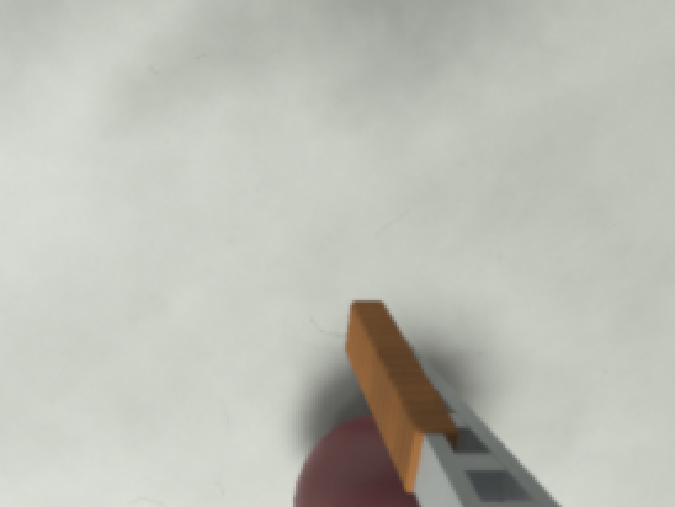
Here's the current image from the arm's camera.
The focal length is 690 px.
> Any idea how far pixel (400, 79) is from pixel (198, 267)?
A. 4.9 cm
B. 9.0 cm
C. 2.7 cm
B. 9.0 cm
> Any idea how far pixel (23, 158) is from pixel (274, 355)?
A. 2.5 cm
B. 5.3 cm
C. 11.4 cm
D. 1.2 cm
C. 11.4 cm
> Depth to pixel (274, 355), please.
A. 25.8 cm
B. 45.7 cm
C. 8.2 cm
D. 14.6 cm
A. 25.8 cm
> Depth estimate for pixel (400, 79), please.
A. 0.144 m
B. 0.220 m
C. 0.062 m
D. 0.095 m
B. 0.220 m
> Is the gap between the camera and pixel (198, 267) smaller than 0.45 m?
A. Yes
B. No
A. Yes
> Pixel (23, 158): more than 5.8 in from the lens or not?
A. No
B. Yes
B. Yes
